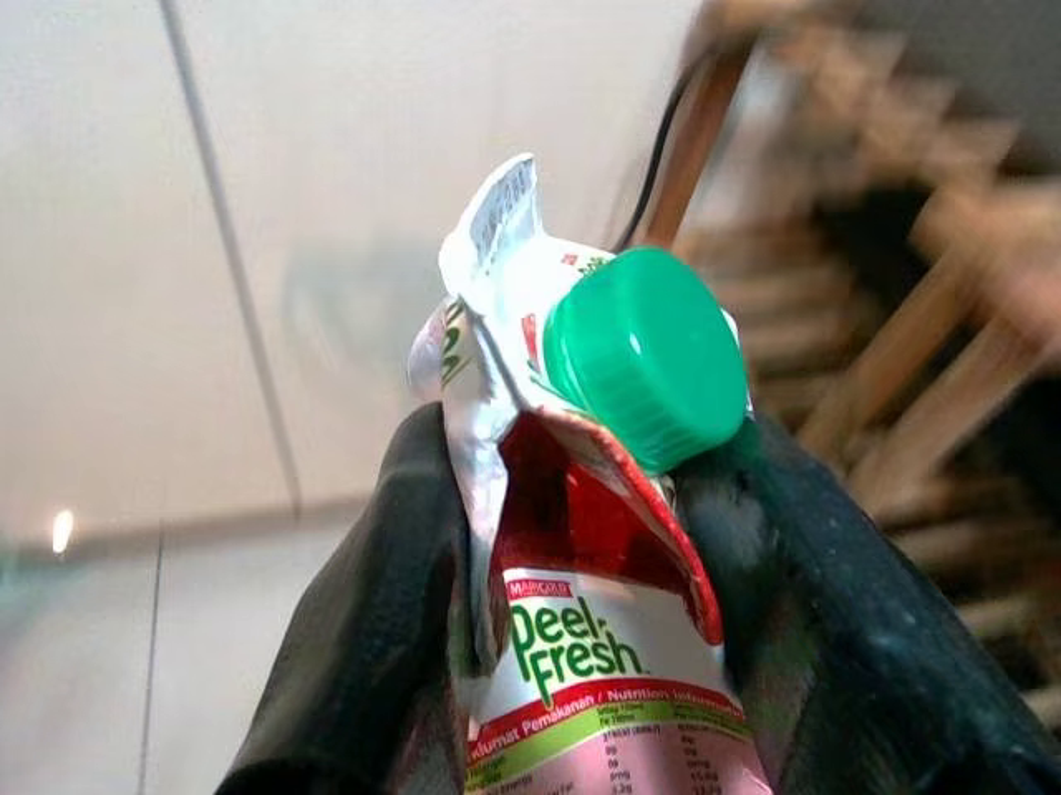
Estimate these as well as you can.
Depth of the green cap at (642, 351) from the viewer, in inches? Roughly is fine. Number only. 3
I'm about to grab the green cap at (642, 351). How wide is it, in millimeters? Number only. 25
